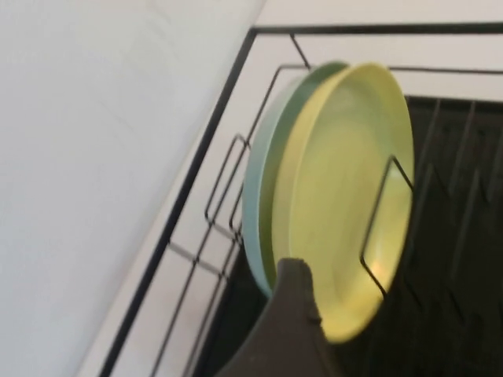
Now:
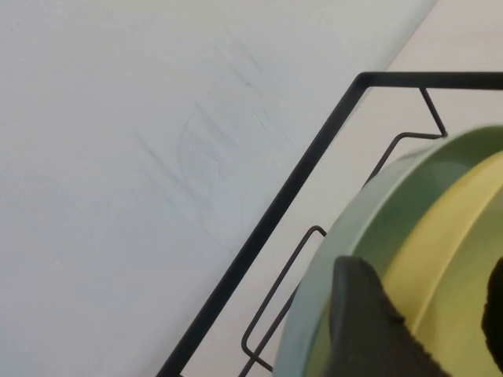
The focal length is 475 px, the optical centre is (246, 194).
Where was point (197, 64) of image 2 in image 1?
[128, 24]
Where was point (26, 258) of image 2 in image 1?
[25, 191]
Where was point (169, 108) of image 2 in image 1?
[112, 62]
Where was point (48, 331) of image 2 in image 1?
[49, 245]
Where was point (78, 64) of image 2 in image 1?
[40, 34]
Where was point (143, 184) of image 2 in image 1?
[102, 124]
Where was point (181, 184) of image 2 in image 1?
[130, 121]
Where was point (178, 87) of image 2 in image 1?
[117, 44]
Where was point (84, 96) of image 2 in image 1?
[48, 59]
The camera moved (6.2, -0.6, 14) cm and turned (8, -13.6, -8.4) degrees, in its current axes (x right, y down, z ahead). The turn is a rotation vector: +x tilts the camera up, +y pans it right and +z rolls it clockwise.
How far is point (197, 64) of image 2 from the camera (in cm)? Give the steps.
Same point in image 1: (128, 24)
Lens distortion: small
Without the rotation = (128, 24) rotated by (-8, 13.6, 8.4) degrees = (265, 93)
Parallax in x = 265 - 197 = 68 px
Pixels from centre = 265 - 246 = 19 px
Depth = (focal length · move right - pixels from centre · move ahead) / parallax = (475 · 6.2 - 19 · 14) / 68 = (2945 - 266) / 68 = 2679 / 68 = 39.4 cm
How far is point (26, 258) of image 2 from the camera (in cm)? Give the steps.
Same point in image 1: (25, 191)
Lens distortion: small
Without the rotation = (25, 191) rotated by (-8, 13.6, 8.4) degrees = (148, 233)
Parallax in x = 148 - 26 = 122 px
Pixels from centre = 148 - 246 = -98 px
Depth = (focal length · move right - pixels from centre · move ahead) / parallax = (475 · 6.2 - (-98) · 14) / 122 = (2945 - (-1372)) / 122 = 4317 / 122 = 35.4 cm
